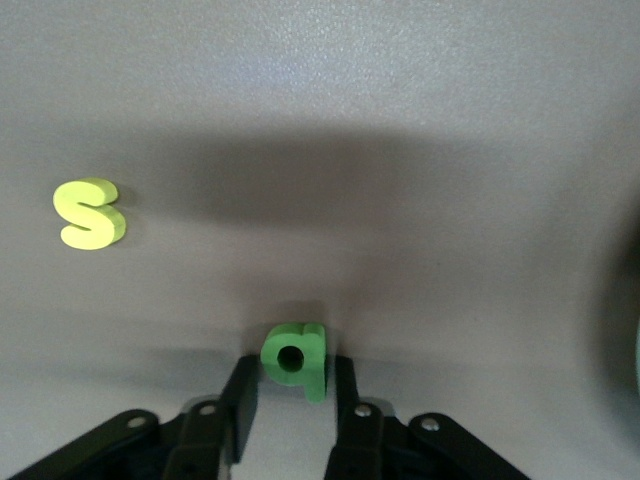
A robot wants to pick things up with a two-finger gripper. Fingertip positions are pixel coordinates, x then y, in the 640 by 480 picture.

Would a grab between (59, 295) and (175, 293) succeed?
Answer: No

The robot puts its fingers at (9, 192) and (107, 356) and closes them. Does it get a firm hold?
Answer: No

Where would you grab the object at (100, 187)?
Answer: [[61, 150], [126, 269]]

